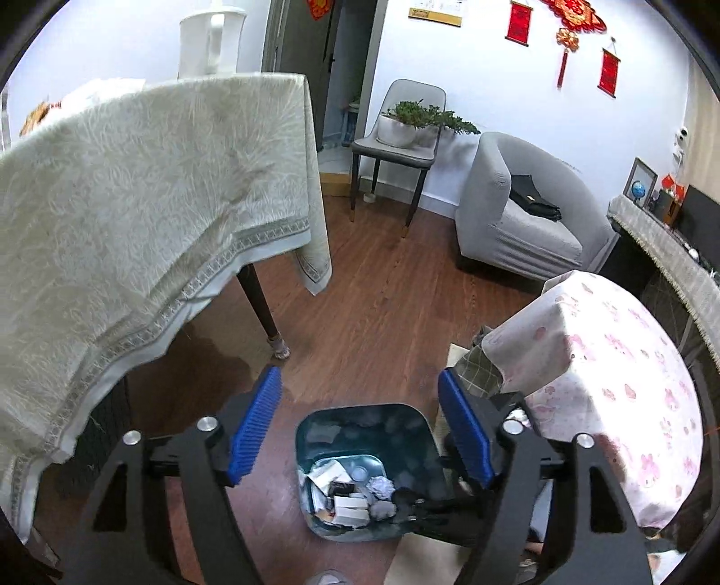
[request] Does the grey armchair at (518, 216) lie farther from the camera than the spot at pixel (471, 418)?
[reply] Yes
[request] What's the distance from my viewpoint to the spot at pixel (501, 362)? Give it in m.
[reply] 0.435m
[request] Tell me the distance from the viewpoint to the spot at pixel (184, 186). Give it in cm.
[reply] 23.4cm
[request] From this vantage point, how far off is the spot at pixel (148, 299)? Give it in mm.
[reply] 229mm
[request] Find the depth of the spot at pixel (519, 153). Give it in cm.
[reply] 118.9cm
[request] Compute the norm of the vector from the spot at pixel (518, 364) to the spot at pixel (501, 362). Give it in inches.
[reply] 1.8in
